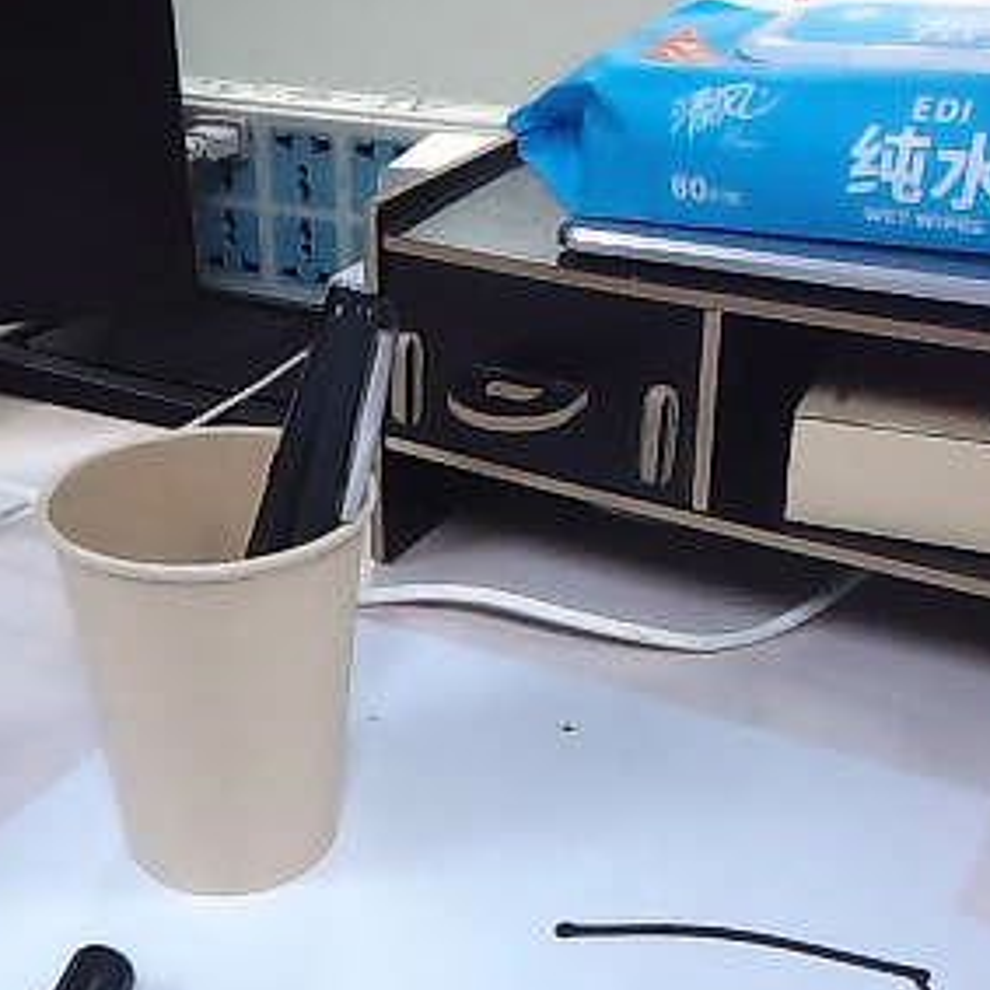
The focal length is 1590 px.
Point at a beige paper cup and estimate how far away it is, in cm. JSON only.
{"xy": [215, 648], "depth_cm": 33.7}
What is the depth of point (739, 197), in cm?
41.7
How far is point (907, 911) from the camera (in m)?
0.363
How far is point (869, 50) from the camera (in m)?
0.421
